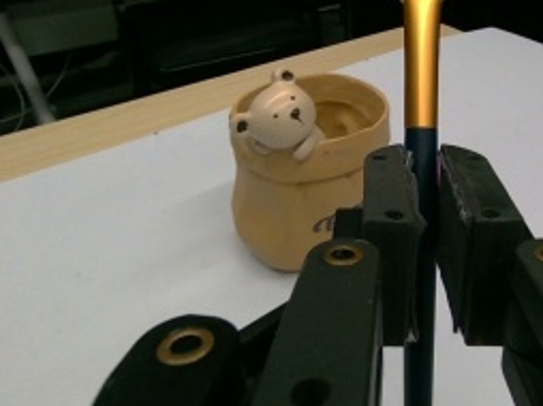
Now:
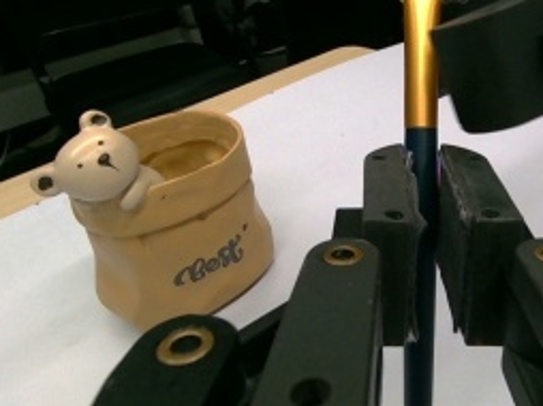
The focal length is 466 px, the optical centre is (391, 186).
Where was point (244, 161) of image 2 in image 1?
[386, 131]
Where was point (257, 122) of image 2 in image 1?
hidden
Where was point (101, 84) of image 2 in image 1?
[169, 19]
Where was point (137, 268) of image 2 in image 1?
[287, 211]
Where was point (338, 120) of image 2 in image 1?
hidden
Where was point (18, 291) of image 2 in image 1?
[152, 212]
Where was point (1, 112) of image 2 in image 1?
[67, 31]
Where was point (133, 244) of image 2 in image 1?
[290, 190]
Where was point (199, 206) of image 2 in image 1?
[350, 165]
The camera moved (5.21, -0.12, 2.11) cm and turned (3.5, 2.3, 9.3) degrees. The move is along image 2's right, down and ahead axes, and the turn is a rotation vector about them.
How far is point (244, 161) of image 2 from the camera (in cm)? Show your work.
In image 1: (386, 131)
Lens distortion: small
Corrected for the turn = (386, 131) rotated by (-3.5, -2.3, -9.3) degrees = (361, 163)
Shift in x = 361 - 244 = 117 px
Pixels from centre = 361 - 391 = -30 px
Depth = (focal length · move right - pixels from centre · move ahead) / shift = (466 · 5.21 - (-30) · 2.11) / 117 = (2427.86 - (-63.3)) / 117 = 2491.16 / 117 = 21.3 cm
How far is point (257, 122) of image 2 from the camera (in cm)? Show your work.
In image 1: hidden, so can't triangulate
Depth ≈ 39.3 cm
